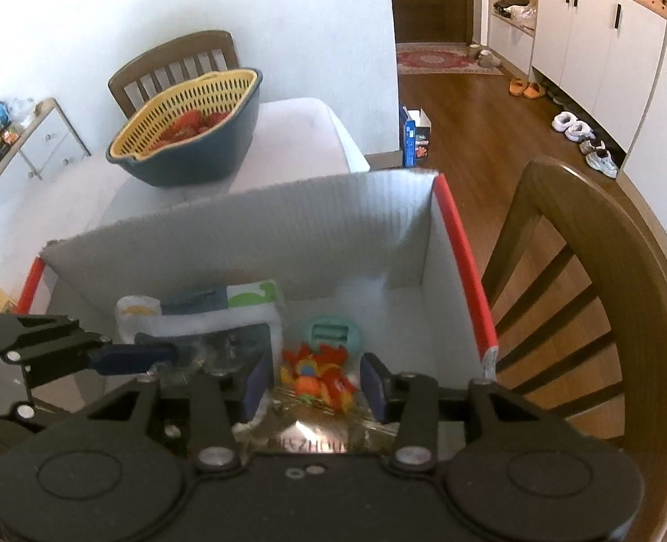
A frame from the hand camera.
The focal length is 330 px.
<question>Of the two, the spot at (557, 91) and the spot at (225, 150), which is closest to the camera?</question>
<answer>spot at (225, 150)</answer>
<question>Looking at this photo, what's the depth of the spot at (407, 143)? Use millimeters. Number only.</question>
<answer>1296</answer>
<question>Distance to the spot at (563, 336) exceeds distance to the spot at (164, 100) by how much? Use millimeters. Number only.</question>
<answer>502</answer>
<question>Can you tell how far the spot at (500, 469) is from the camera? Use millimeters. Number only.</question>
<answer>48</answer>
<question>What's the z-distance of the spot at (219, 222) from the camera? Use millimeters. Number only.</question>
<answer>179</answer>
<question>Judging from the image, how far is the spot at (500, 469) from the spot at (407, 143)? Use millimeters. Number only.</question>
<answer>1398</answer>
